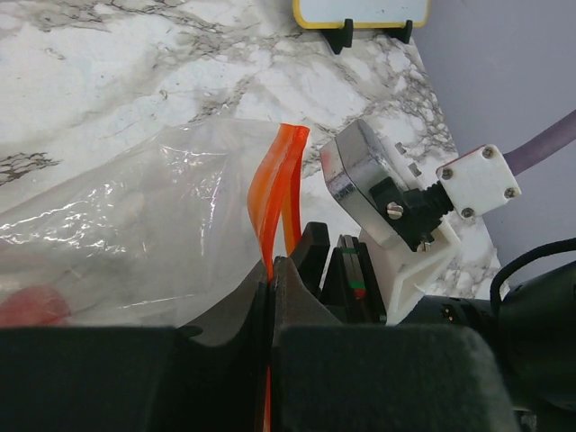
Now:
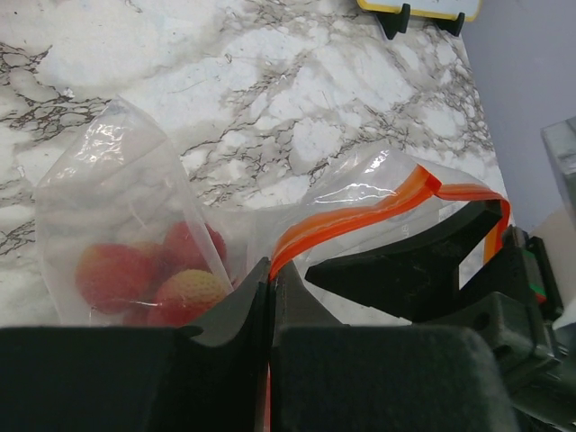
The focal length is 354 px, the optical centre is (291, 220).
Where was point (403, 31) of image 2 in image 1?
[349, 45]
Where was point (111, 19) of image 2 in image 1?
[30, 70]
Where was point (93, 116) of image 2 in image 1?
[16, 173]
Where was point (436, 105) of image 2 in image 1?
[392, 114]
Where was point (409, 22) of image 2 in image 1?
[355, 35]
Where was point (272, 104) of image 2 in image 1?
[215, 136]
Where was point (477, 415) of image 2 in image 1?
on the gripper
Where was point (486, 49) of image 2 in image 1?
[439, 52]
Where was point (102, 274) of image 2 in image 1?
hidden
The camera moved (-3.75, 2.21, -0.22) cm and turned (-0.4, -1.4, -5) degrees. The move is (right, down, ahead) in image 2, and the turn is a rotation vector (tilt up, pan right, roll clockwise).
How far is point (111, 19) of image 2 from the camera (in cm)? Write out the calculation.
Match in image 1: (30, 70)
Lens distortion: small
With the camera's turn undone = (30, 70) rotated by (0.4, 1.4, 5) degrees = (56, 48)
Parallax in x = 56 - 111 = -55 px
Pixels from centre = 56 - 291 = -235 px
Depth = (focal length · move right - pixels from centre · move ahead) / parallax = (354 · (-3.75) - (-235) · (-0.22)) / (-55) = (-1327.5 - 51.7) / (-55) = -1379.2 / (-55) = 25.1 cm
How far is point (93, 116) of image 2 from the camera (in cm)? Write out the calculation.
Match in image 1: (16, 173)
Lens distortion: small
With the camera's turn undone = (16, 173) rotated by (0.4, 1.4, 5) degrees = (34, 148)
Parallax in x = 34 - 93 = -59 px
Pixels from centre = 34 - 291 = -257 px
Depth = (focal length · move right - pixels from centre · move ahead) / parallax = (354 · (-3.75) - (-257) · (-0.22)) / (-59) = (-1327.5 - 56.54) / (-59) = -1384.04 / (-59) = 23.5 cm
